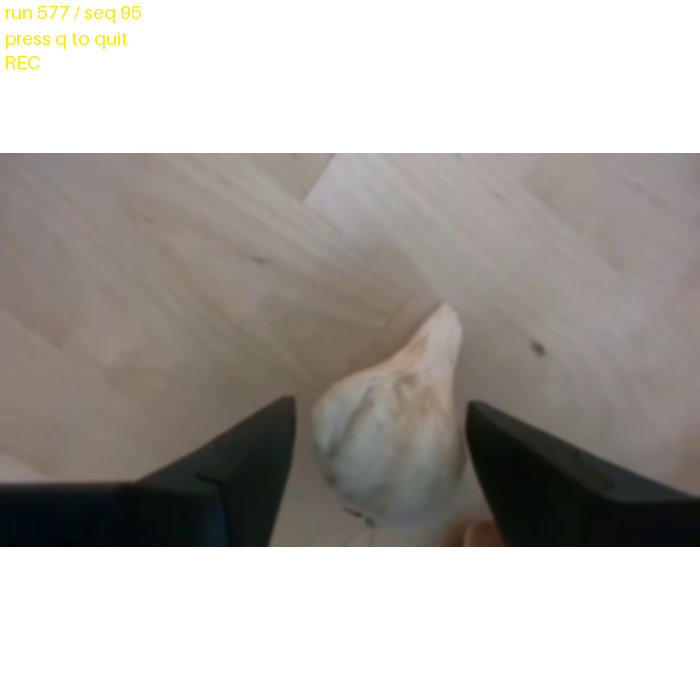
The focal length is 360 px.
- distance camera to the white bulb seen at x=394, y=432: 10.3 cm.
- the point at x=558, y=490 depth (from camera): 6.7 cm.
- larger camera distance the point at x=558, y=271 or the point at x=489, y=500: The point at x=558, y=271.
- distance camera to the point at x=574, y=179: 10.9 cm.
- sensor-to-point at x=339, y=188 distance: 11.2 cm.
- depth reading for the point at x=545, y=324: 11.9 cm.
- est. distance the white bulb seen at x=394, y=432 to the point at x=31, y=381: 13.3 cm.
